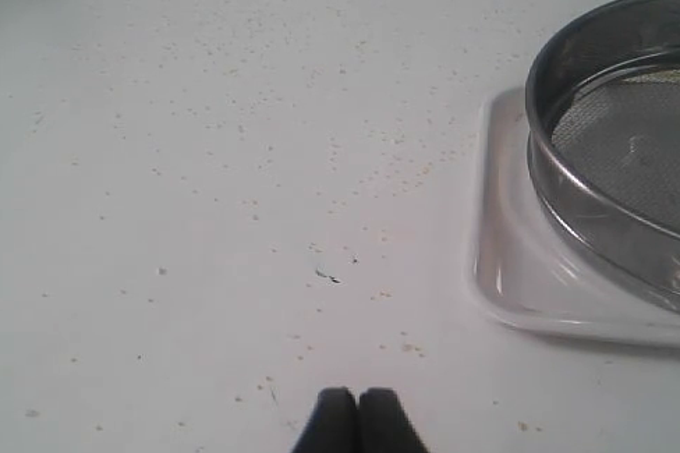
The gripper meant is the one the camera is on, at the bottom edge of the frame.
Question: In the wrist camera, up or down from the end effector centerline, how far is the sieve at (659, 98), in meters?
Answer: Up: 0.017m.

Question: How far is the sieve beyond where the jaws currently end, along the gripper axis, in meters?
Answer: 0.303m.

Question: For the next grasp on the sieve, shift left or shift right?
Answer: Right.

